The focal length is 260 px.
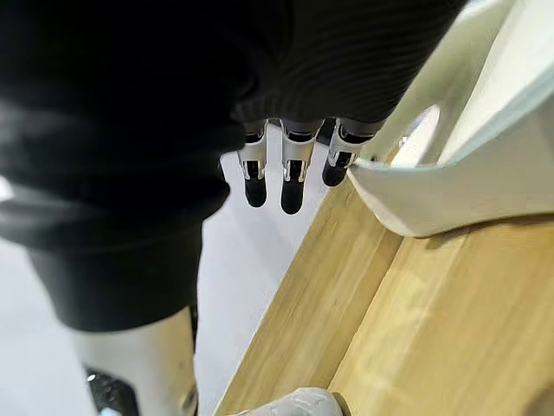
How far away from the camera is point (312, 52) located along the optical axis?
0.158ft

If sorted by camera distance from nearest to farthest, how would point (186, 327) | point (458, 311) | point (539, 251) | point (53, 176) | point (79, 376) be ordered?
point (53, 176) → point (186, 327) → point (539, 251) → point (458, 311) → point (79, 376)

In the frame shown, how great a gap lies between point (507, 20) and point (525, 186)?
0.106 m

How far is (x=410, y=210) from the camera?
0.149 meters

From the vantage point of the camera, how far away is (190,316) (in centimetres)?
6.6

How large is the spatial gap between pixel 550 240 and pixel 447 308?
0.176 ft

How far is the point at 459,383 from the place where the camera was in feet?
0.366

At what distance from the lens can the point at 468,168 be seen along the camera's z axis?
0.103 metres

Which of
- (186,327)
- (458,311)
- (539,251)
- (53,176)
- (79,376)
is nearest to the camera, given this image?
(53,176)

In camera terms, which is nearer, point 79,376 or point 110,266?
point 110,266

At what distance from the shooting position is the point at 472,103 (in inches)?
5.95

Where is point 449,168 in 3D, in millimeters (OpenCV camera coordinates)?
(74, -21, 107)

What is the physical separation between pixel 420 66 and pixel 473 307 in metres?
0.115

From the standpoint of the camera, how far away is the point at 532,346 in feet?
0.305

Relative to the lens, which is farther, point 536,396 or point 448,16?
point 536,396

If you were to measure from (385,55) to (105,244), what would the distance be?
6.3 cm

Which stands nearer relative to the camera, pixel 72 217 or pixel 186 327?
pixel 72 217

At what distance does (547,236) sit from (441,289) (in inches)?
2.09

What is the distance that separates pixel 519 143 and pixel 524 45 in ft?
0.298

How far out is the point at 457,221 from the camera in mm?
139

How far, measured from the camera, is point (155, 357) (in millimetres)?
60

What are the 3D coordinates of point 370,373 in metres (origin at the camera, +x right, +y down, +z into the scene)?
(0.066, 0.100, 0.170)

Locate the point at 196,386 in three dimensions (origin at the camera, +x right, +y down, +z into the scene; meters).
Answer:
(-0.021, 0.048, 0.075)
